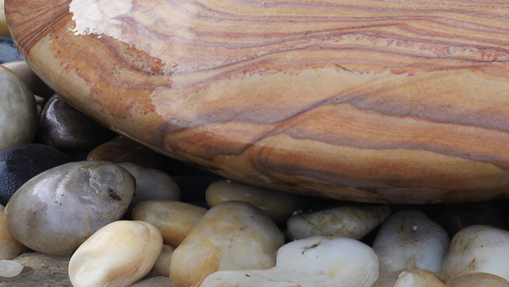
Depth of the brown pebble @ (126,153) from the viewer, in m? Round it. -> 0.94 metres.
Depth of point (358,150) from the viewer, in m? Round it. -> 0.80 metres.
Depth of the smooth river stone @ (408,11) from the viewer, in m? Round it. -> 0.83 metres.
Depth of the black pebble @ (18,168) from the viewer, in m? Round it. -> 0.92 metres.
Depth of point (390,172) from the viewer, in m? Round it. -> 0.80 metres.
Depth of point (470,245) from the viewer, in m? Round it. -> 0.85 metres.
